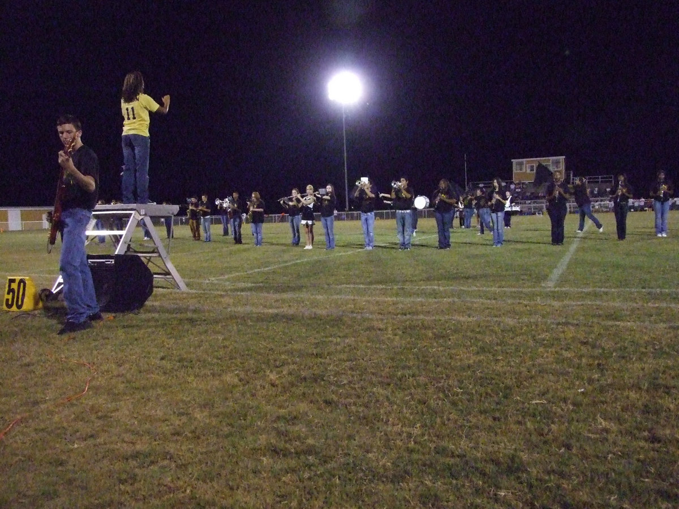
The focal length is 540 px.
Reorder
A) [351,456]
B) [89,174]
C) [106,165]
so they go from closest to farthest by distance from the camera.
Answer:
[351,456] → [89,174] → [106,165]

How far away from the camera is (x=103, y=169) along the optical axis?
157 ft

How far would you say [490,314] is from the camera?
610 centimetres

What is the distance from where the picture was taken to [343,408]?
3467 millimetres

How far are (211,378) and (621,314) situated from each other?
174 inches

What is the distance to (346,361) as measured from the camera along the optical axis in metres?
4.43

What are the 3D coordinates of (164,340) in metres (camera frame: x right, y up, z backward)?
(-1.71, -0.84, -5.33)

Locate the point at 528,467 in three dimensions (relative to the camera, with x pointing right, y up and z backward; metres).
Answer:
(0.93, -1.05, -2.66)

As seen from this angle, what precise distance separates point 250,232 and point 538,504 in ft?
99.2

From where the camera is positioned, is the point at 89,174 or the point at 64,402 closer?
the point at 64,402

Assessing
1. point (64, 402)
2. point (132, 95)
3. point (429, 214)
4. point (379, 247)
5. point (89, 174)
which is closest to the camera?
point (64, 402)

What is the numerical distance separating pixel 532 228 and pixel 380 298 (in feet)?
66.1

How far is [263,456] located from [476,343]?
103 inches

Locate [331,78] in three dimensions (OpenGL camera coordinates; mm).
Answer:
(-648, 14911, -46125)

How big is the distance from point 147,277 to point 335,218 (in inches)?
2019

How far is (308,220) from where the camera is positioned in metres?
17.4

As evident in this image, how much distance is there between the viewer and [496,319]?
5.84 m

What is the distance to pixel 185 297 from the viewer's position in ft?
26.0

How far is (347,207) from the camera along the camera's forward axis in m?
52.2

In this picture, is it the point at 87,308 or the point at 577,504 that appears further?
the point at 87,308

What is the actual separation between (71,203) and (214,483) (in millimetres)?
4236

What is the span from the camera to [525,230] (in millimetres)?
23719

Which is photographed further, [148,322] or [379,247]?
[379,247]
